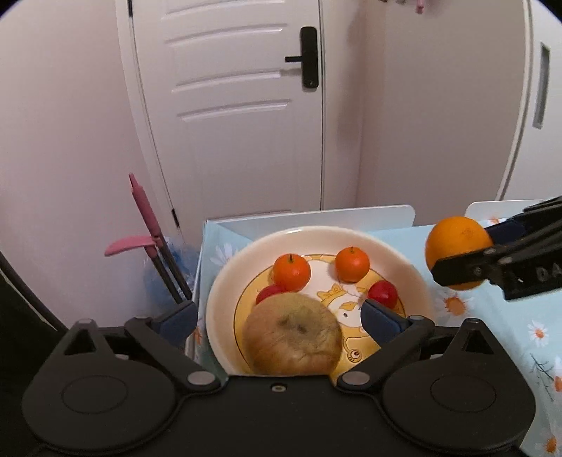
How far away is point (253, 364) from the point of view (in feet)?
0.510

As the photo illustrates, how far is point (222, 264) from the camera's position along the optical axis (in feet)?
0.871

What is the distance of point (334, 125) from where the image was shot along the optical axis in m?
1.067

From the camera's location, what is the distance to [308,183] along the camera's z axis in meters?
1.249

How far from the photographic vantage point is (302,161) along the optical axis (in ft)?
3.840

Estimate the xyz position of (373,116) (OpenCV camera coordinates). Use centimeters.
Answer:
(39.2, -52.7, 95.3)

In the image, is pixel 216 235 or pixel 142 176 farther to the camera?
pixel 142 176

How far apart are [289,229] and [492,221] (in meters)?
0.358

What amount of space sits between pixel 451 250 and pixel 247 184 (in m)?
1.141

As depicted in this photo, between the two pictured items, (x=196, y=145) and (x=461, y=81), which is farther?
(x=196, y=145)

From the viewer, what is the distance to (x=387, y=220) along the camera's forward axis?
0.322m

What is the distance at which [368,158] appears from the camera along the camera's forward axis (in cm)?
108.5

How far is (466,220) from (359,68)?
3.462 ft

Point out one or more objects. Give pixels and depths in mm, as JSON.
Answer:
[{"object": "white panelled door", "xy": [242, 116], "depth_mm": 1007}]

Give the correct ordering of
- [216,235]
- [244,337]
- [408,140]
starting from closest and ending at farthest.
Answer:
[244,337], [216,235], [408,140]

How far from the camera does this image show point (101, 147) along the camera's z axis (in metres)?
0.699

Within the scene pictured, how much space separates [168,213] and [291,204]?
63.1cm

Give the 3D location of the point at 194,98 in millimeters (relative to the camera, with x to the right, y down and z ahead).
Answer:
(-352, -600, 928)
